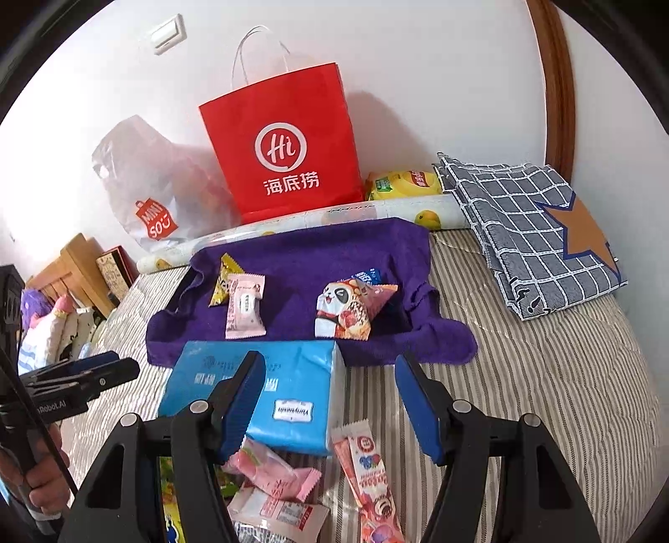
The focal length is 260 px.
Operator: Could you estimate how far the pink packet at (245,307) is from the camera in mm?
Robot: Approximately 285 mm.
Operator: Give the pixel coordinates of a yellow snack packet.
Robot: (222,284)
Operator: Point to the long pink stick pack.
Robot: (368,472)
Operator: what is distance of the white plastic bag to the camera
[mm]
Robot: Approximately 347 mm.
